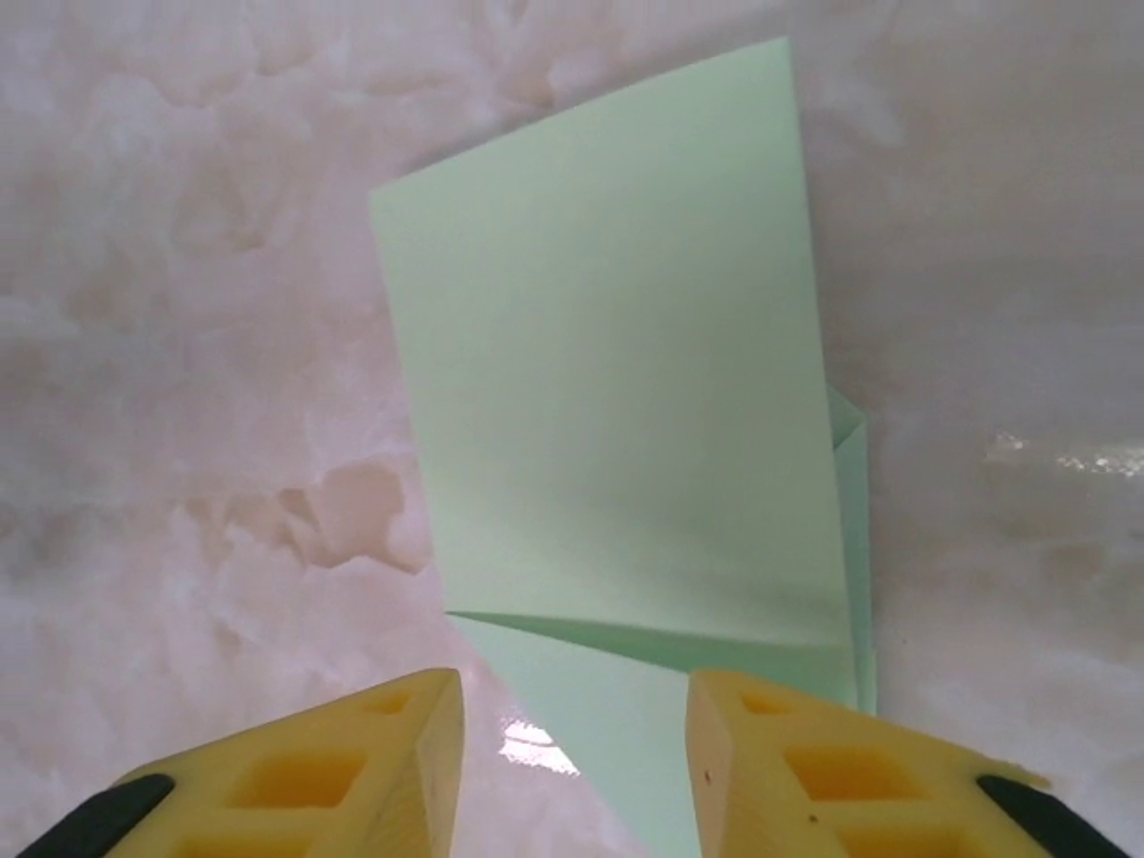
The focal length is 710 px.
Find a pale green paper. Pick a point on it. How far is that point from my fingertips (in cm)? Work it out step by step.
Where the fingertips would meet: pixel (577, 702), depth ≈ 9.3 cm
Pale green paper: pixel (601, 272), depth ≈ 14.3 cm
Forward = object depth - fingertip depth = 14.3 - 9.3 = 5.0 cm
Right of the fingertips ≈ 0.5 cm
Down from the fingertips ≈ -6.9 cm
Distance = √(forward² + right² + down²) = √(5.0² + 0.5² + (-6.9)²) = 8.5 cm
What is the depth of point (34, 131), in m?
0.215
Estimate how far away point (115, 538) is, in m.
0.210
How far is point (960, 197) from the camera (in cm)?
12.0
